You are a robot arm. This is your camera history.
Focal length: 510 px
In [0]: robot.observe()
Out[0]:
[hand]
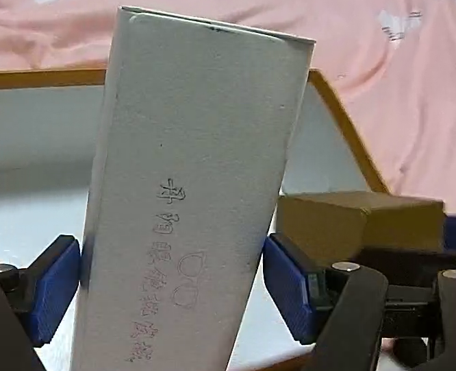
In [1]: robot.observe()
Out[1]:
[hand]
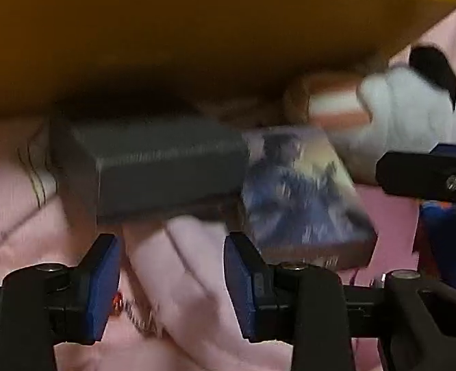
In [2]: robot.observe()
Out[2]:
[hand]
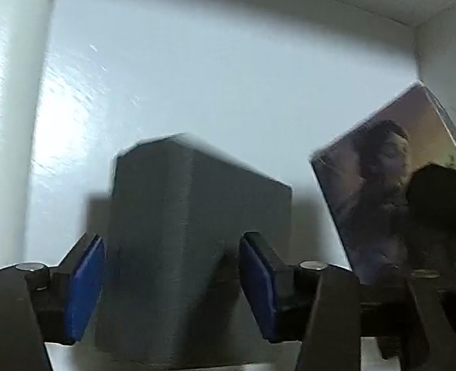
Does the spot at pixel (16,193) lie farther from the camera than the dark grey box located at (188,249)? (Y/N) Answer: Y
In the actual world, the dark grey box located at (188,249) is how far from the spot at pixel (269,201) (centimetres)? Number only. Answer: 4.4
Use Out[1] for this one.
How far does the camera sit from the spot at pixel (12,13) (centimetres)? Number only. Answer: 17.0
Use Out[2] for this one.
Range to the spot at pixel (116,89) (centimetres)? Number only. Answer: 22.0
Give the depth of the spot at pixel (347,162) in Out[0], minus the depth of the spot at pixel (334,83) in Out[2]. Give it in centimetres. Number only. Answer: 13.0
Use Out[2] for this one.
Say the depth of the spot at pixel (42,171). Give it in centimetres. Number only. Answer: 19.8
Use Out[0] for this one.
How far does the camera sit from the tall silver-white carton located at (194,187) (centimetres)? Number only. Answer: 12.7
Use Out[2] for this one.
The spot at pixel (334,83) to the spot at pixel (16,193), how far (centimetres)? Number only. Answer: 18.4
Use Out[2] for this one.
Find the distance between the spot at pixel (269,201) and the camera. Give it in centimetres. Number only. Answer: 17.0
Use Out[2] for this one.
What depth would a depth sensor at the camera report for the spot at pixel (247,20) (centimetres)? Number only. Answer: 25.9
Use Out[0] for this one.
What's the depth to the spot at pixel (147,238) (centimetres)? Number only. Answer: 13.1
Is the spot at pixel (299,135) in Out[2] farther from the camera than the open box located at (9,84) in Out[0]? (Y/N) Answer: N
